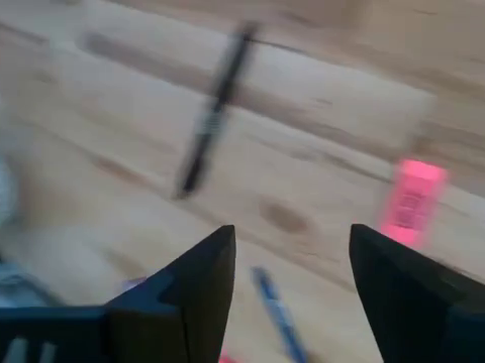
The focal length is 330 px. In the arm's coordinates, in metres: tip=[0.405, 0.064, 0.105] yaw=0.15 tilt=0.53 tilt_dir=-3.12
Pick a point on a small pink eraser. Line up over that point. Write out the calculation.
Small pink eraser: at (422, 176)
Where the gripper would land: (373, 168)
Gap right in the picture ≈ 0.027 m
Gap up in the picture ≈ -0.002 m
Picture right, in the arm's axes = (cos(yaw), sin(yaw)) = (cos(0.15), sin(0.15)) = (0.989, 0.149)
Picture up, in the arm's axes = (-sin(yaw), cos(yaw)) = (-0.149, 0.989)
Move = gap right × picture right + gap up × picture up = 0.027 × (0.989, 0.149) + (-0.002) × (-0.149, 0.989) = (0.027, 0.002) m
Goal = tip + move = (0.405, 0.064) + (0.027, 0.002) = (0.432, 0.066) m
Length of the move = √(0.027² + 0.002²) = 0.027 m
Lined up before the move (within 0.02 m)? 0.027 ≥ 0.02, so no
